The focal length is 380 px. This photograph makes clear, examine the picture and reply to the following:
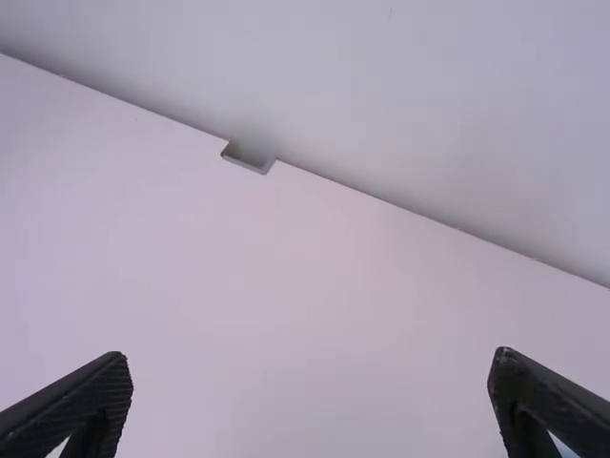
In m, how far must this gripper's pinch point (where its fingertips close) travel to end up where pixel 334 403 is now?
0.256

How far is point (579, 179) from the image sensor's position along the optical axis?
1.221 ft

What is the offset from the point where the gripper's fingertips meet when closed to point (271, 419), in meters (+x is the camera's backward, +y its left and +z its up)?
(-0.215, 0.030, -0.120)

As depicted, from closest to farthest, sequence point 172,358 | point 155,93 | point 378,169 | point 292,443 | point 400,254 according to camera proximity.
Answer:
point 292,443 → point 172,358 → point 400,254 → point 378,169 → point 155,93

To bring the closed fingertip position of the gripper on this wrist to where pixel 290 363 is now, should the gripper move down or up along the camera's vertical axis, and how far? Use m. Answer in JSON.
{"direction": "down", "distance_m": 0.082}

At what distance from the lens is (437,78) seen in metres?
0.353

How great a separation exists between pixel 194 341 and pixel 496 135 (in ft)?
1.154

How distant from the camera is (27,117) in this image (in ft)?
1.510

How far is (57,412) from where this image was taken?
2.71 inches

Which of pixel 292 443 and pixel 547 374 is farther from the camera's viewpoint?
pixel 292 443

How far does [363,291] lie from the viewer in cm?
38.8

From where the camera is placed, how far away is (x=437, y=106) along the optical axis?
14.65 inches

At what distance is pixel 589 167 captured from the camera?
0.358 meters

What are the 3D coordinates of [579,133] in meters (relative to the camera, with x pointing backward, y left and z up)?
(-0.340, -0.251, 0.092)

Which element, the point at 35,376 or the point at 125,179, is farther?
the point at 125,179

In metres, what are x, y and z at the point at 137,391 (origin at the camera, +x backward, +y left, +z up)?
(-0.308, 0.140, -0.131)

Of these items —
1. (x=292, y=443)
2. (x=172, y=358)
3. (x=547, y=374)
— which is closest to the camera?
(x=547, y=374)

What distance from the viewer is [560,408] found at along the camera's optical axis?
68 millimetres

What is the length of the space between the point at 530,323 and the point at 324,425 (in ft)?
0.802

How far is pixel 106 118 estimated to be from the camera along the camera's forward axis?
0.478 m

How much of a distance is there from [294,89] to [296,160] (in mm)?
102

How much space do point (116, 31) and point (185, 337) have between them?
0.377 metres

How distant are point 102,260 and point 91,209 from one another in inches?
2.63

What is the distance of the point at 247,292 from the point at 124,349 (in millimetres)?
119

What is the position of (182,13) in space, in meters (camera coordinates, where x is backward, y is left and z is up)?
(-0.401, 0.134, 0.237)

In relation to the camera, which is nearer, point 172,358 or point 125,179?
point 172,358

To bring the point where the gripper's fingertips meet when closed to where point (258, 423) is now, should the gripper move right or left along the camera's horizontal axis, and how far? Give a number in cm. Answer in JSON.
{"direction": "left", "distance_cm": 4.0}
